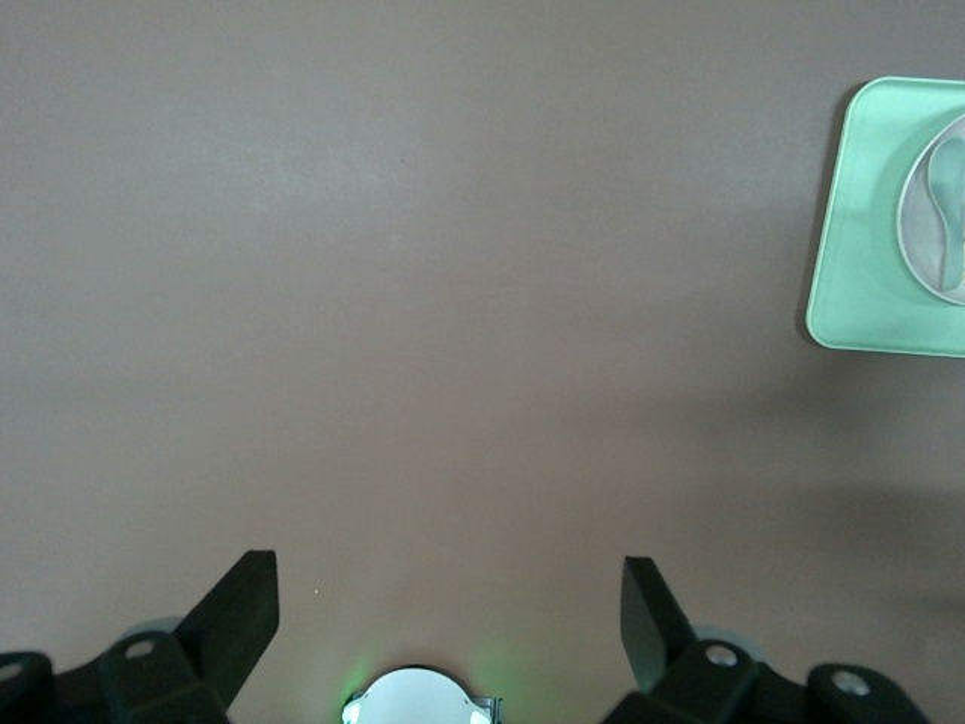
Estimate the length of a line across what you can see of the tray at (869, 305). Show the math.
Real span ≈ 26.8 cm
Edge pixels: (885, 77), (885, 350)
Apparent span = 350 - 77 = 273 px
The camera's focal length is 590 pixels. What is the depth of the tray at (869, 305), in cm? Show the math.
Distance = focal length · real span / apparent span = 590 · 26.8 / 273 = 57.9 cm
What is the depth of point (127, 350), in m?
0.649
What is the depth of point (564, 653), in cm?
72.1
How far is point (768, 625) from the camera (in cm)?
69.8
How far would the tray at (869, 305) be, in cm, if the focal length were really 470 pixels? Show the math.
Distance = focal length · real span / apparent span = 470 · 26.8 / 273 = 46.1 cm
